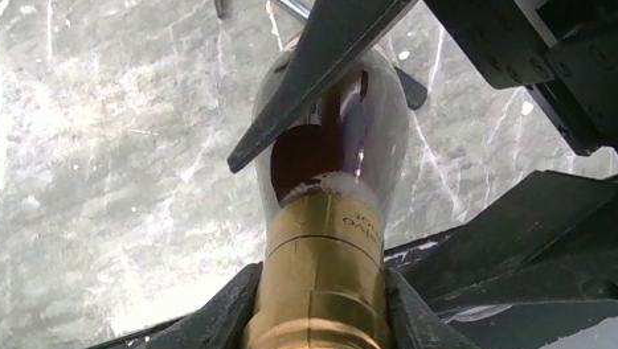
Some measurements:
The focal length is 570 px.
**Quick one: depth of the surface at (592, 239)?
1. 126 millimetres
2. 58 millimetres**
1

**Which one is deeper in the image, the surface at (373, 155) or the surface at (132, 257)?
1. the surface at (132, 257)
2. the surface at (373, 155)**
1

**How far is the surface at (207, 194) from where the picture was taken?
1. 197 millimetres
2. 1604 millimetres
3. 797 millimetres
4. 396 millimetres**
4

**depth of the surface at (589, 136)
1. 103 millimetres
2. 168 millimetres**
2

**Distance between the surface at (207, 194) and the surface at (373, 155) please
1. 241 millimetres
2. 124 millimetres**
1

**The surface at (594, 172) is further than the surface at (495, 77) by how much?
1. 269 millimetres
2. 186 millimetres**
1

